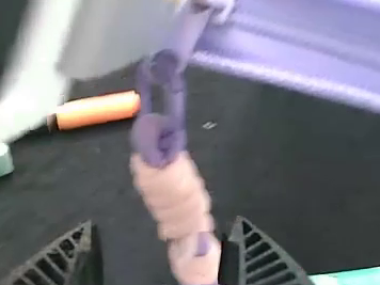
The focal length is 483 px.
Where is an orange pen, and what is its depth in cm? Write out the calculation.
Position in the image: (92, 110)
Edges: (91, 98), (96, 124)
Span in the image = √((96 - 91)² + (124 - 98)²) = 26 px
Actual span ≈ 1.4 cm
Distance from the camera = focal length · actual span / span in the image = 483 · 1.4 / 26 = 26.0 cm
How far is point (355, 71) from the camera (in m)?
0.12
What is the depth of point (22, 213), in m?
0.22
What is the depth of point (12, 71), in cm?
6.5
